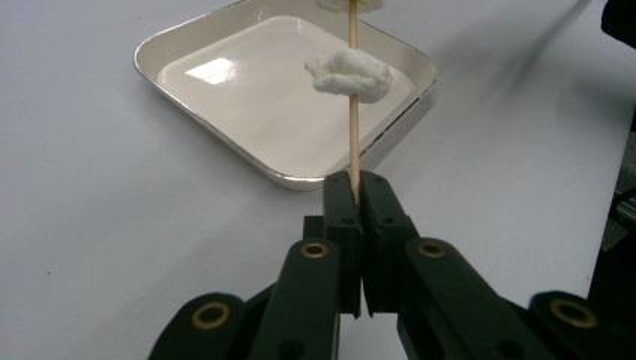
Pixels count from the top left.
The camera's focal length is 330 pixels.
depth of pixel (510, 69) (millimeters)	266
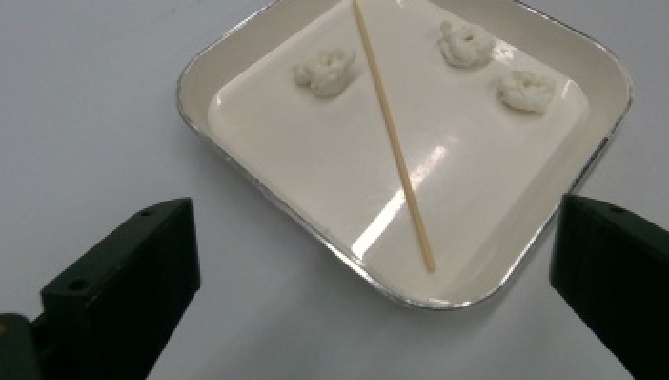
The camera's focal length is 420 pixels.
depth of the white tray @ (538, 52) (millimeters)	198
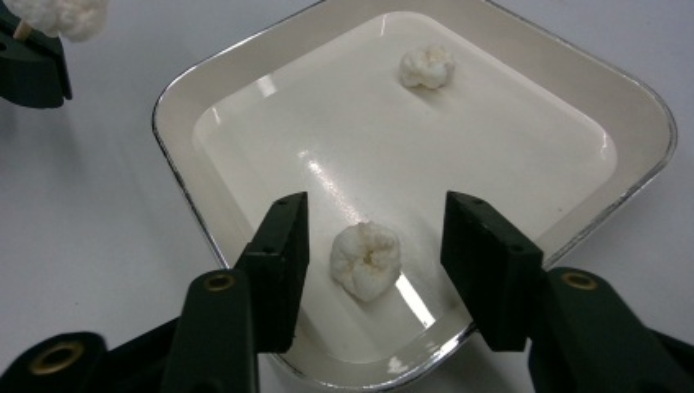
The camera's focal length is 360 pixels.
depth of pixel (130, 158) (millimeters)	158
